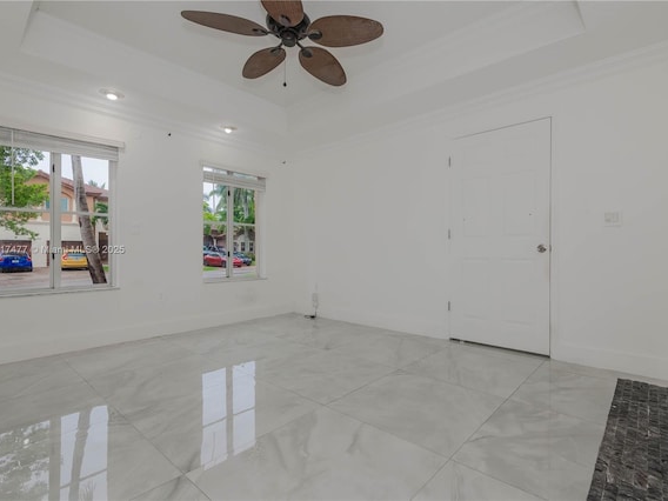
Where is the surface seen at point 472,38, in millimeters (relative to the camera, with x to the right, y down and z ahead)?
(1224, -1871, 3014)

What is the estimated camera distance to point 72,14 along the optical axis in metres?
2.98

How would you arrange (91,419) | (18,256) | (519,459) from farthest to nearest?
(18,256) > (91,419) > (519,459)

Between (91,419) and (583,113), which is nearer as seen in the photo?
(91,419)

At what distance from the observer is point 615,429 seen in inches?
73.3

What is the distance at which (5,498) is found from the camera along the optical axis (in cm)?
150

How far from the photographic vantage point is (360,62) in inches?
143

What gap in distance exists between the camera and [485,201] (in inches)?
141

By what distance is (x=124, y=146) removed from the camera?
4.00 m

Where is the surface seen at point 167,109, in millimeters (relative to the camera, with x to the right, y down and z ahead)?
(-1847, -1569, 3985)

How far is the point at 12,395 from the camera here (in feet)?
8.36

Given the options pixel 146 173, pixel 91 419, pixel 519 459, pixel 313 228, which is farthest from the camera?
pixel 313 228

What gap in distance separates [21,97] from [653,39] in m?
5.41

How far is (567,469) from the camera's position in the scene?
1559 mm

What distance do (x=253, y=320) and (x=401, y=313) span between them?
2.12m

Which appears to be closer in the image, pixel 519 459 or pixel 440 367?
pixel 519 459

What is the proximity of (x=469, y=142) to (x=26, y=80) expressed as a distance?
14.3 feet

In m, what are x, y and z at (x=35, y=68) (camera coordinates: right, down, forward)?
(-2.59, -1.59, 3.17)

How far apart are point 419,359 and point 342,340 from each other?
0.99 meters

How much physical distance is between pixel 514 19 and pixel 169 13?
2.84 metres

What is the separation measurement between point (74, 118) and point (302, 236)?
121 inches

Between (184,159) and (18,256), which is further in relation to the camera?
(184,159)

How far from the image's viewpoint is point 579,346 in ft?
9.76
